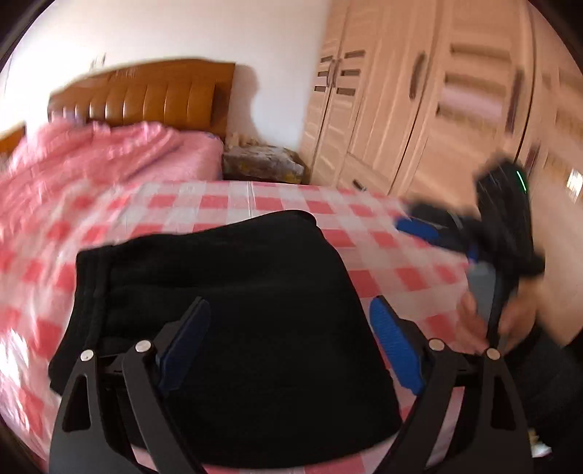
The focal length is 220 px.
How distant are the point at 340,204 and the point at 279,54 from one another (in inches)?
61.91

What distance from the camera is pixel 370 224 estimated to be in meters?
0.470

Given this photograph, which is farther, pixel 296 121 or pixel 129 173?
pixel 296 121

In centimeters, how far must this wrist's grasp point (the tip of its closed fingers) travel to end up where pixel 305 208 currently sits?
34.9

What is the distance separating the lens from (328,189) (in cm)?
57.0

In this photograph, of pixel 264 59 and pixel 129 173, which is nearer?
pixel 129 173

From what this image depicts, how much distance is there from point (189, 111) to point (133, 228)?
4.570 ft

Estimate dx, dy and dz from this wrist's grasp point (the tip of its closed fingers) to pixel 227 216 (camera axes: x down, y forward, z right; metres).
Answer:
(-0.084, 0.260, -0.112)

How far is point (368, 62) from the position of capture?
78.3 centimetres

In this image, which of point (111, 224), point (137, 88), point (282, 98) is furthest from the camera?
point (282, 98)

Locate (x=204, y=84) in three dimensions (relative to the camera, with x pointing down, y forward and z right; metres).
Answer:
(-1.123, 1.221, -0.606)

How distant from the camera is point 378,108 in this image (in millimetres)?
791

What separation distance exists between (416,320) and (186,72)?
1835 mm

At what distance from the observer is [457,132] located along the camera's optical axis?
45.7 centimetres

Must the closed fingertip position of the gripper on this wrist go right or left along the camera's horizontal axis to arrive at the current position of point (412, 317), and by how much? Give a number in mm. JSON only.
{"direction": "right", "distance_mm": 179}

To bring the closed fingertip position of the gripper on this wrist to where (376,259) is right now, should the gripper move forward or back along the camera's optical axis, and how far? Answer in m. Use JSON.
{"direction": "forward", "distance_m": 0.245}

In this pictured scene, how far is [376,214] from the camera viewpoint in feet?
1.696

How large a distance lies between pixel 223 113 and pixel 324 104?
0.744 meters

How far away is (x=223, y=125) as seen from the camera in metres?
1.503

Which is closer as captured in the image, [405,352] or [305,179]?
[405,352]

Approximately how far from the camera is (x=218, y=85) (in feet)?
4.196

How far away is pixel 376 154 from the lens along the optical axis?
84.6 centimetres

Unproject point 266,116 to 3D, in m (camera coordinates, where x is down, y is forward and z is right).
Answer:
(-1.026, 1.615, -0.195)

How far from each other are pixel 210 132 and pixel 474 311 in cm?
177.9

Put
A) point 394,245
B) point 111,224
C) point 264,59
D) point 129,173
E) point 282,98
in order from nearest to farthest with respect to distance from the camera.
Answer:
1. point 111,224
2. point 394,245
3. point 129,173
4. point 264,59
5. point 282,98

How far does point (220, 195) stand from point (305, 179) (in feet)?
4.302

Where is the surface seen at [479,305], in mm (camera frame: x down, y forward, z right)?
(60, 155, 183)
